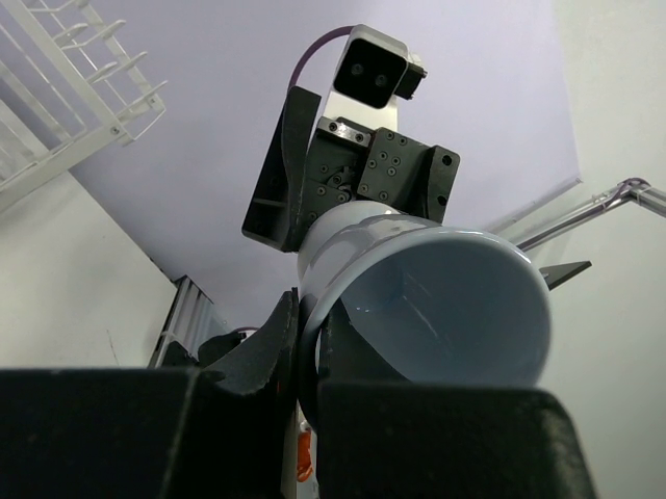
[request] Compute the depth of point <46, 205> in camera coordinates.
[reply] The camera is 59.3 centimeters from point <46, 205>.
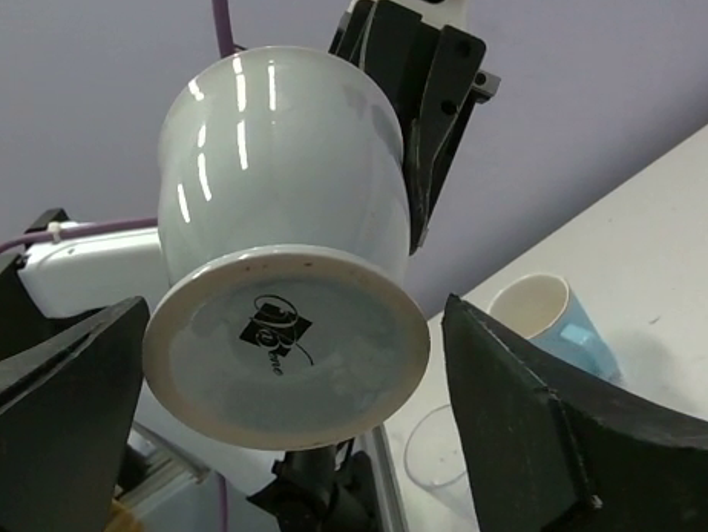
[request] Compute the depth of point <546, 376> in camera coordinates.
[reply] The camera is 9.7 centimeters from point <546, 376>.
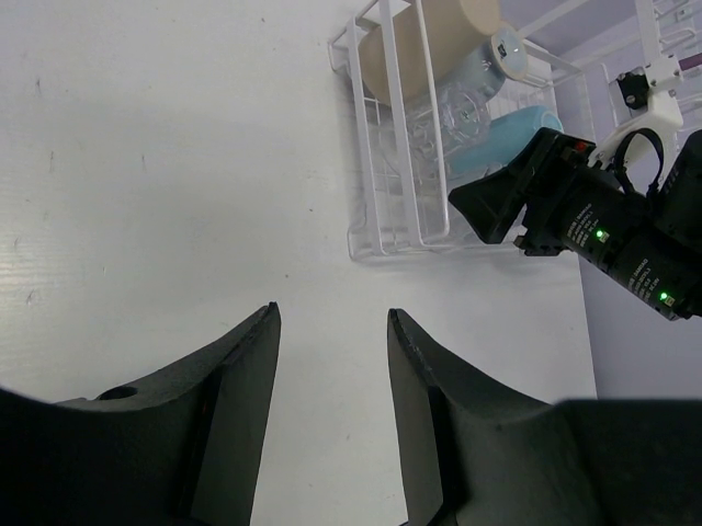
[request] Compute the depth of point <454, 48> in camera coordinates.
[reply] The camera is 39.4 centimeters from point <454, 48>.
